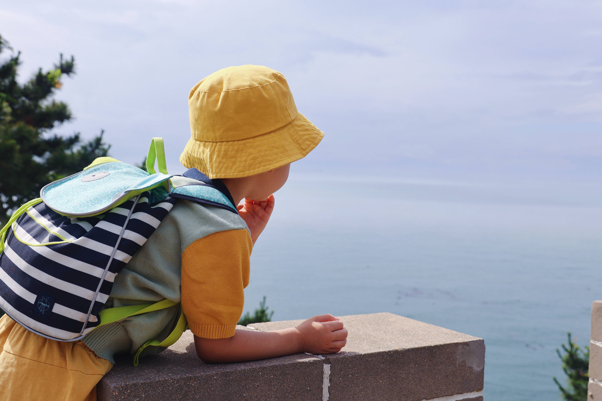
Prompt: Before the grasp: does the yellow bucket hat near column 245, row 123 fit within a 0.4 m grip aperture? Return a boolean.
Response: true

